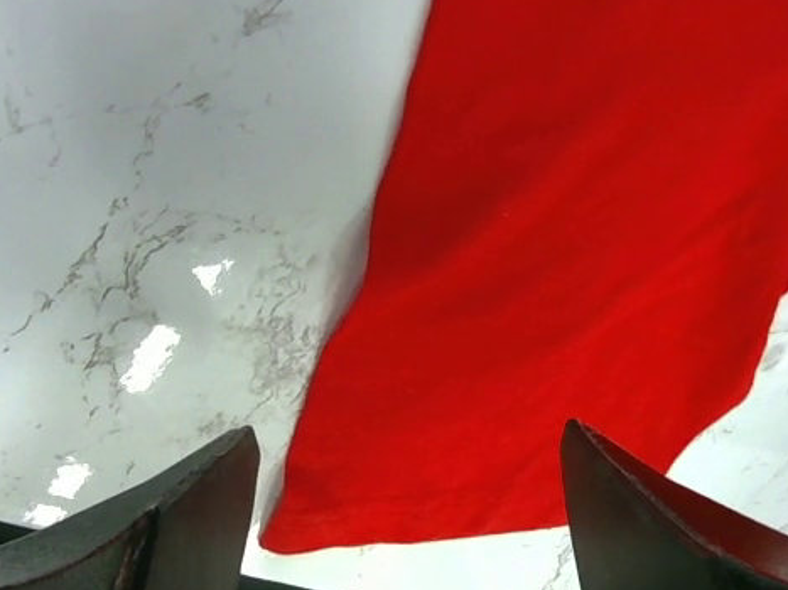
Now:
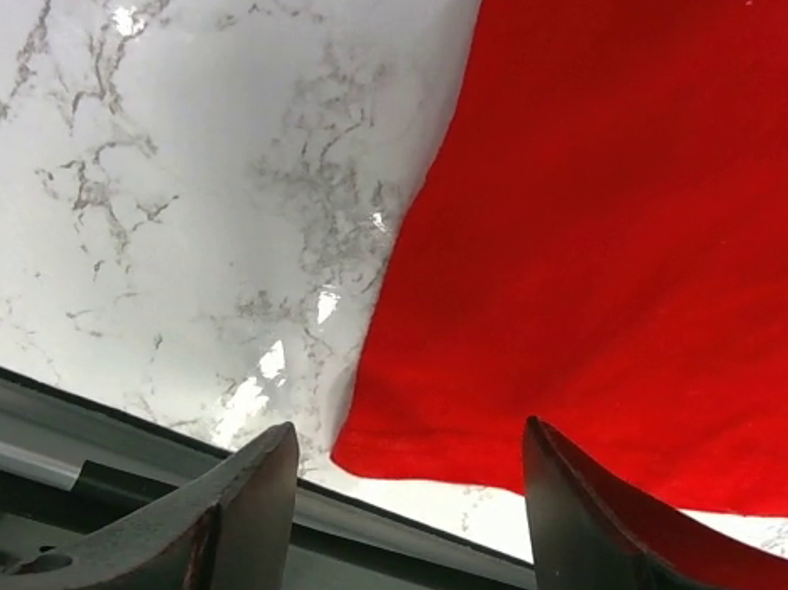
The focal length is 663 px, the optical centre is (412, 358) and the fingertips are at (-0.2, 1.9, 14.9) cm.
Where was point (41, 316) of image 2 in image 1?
[31, 461]
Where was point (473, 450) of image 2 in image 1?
[369, 514]
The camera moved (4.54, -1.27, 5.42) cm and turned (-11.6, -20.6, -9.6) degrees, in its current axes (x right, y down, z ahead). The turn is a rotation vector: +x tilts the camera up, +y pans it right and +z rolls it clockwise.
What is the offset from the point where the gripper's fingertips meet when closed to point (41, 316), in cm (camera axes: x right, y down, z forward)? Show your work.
Match in image 1: (31, 461)
Lens distortion: small
Corrected for the turn = (31, 461) rotated by (11.6, 20.6, 9.6) degrees = (304, 283)
Shift in x = 304 - 41 = 263 px
Pixels from centre = 304 - 412 = -108 px
Depth = (focal length * move right - pixels from centre * move ahead) / shift = (663 * 4.54 - (-108) * 5.42) / 263 = (3010.02 - (-585.36)) / 263 = 3595.38 / 263 = 13.7 cm
Right of the camera = (x - centre x) * depth / focal length = (41 - 412) * 13.7 / 663 = -7.7 cm
Down from the camera = (y - centre y) * depth / focal length = (316 - 358) * 13.7 / 663 = -0.9 cm
From the fingertips = (right, down, depth) - fingertips = (-7.7, -0.9, 13.7) - (-0.2, 1.9, 14.9) = (-7.5, -2.8, -1.2) cm
Would closing now pinch that exact spot? no
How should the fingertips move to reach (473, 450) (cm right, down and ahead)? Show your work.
Match in image 1: (369, 514)
Lens distortion: small
Corrected for the turn = (369, 514) rotated by (11.6, 20.6, 9.6) degrees = (596, 390)
Shift in x = 596 - 473 = 123 px
Pixels from centre = 596 - 412 = 184 px
Depth = (focal length * move right - pixels from centre * move ahead) / shift = (663 * 4.54 - 184 * 5.42) / 123 = (3010.02 - 997.28) / 123 = 2012.74 / 123 = 16.4 cm
Right of the camera = (x - centre x) * depth / focal length = (473 - 412) * 16.4 / 663 = 1.5 cm
Down from the camera = (y - centre y) * depth / focal length = (450 - 358) * 16.4 / 663 = 2.3 cm
From the fingertips = (right, down, depth) - fingertips = (1.5, 2.3, 16.4) - (-0.2, 1.9, 14.9) = (1.7, 0.4, 1.5) cm
Would closing now pinch that exact spot? maybe
